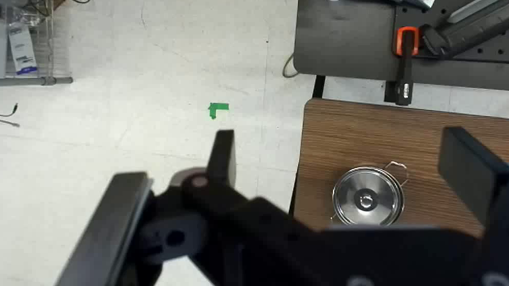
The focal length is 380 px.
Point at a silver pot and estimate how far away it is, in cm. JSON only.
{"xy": [368, 191], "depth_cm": 58.4}
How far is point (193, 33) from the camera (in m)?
1.452
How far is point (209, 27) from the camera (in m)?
1.438
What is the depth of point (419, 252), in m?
0.088
